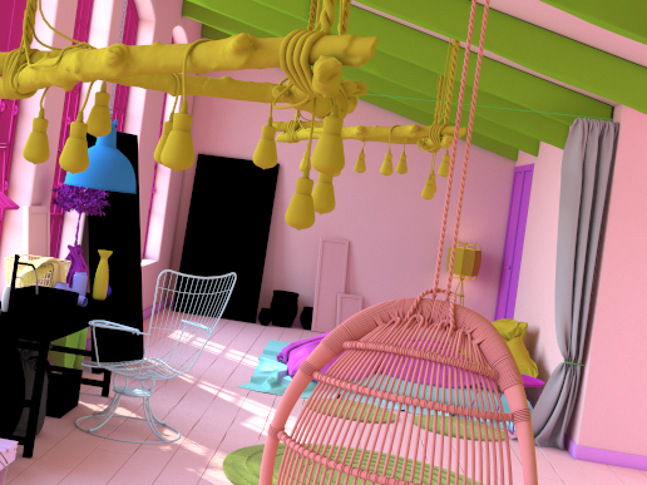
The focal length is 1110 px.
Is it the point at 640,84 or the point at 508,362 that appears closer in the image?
the point at 508,362

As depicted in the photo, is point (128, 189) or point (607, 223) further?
point (607, 223)

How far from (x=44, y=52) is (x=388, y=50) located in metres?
5.79

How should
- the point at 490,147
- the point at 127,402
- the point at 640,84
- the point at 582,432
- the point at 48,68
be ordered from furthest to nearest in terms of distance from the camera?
the point at 490,147 → the point at 582,432 → the point at 127,402 → the point at 640,84 → the point at 48,68

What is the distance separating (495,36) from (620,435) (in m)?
3.66

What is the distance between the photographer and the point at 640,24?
222 inches

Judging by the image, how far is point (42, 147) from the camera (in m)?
4.09

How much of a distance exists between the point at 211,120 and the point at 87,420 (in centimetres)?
801

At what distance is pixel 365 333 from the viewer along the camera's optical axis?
3.33m

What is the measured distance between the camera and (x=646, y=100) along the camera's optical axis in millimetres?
7665

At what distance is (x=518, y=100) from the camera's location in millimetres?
9699

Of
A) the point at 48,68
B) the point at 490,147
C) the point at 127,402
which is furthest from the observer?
the point at 490,147

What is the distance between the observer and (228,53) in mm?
3212

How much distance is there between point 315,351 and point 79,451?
4292 millimetres

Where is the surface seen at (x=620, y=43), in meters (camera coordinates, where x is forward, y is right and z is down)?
(7.25, 1.87, -1.27)

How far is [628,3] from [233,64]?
3.07 meters

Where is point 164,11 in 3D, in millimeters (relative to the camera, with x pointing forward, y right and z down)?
(12503, -1809, -2640)

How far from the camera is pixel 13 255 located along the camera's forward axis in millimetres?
8370

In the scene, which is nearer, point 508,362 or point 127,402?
point 508,362

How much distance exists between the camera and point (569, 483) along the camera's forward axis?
857 cm

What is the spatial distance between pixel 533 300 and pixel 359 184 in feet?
12.2

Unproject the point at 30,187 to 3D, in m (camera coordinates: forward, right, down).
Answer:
(8.35, -2.24, -0.42)

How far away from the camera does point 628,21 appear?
565 cm
